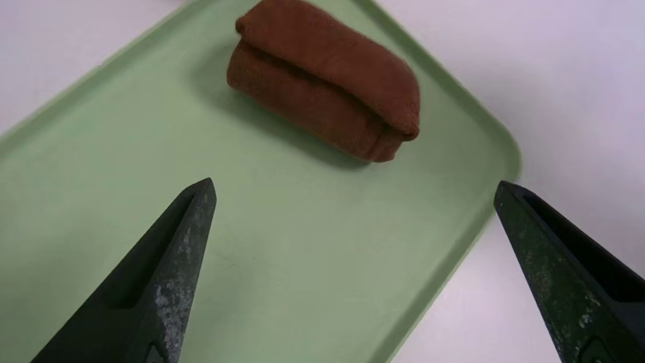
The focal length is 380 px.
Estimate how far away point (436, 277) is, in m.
0.277
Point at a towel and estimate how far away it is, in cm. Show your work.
Location: (327, 73)
Edges: (235, 26), (418, 128)
Apparent span = sqrt((418 - 235)**2 + (128 - 26)**2) = 210 px
Physical span ~ 12.1 cm
Distance = focal length * physical span / apparent span = 380 * 12.1 / 210 = 21.9 cm
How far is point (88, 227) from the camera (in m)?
0.231
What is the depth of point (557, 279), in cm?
8.9
